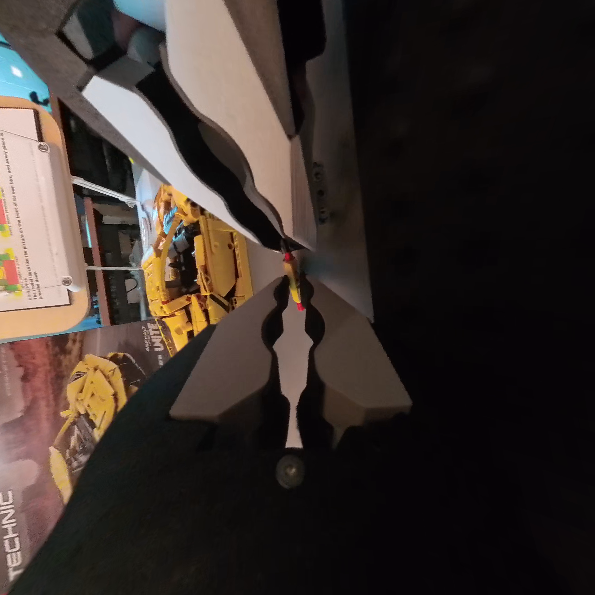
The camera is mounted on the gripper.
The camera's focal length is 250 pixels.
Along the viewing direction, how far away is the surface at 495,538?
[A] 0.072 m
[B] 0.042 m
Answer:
B
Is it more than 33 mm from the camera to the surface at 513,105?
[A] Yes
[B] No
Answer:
A
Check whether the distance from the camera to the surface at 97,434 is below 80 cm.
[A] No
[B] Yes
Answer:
B
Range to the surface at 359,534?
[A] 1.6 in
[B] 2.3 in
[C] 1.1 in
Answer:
A
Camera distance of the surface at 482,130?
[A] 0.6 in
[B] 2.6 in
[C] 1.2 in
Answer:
B
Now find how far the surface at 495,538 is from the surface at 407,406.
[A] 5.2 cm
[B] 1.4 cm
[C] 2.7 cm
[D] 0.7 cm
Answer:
C
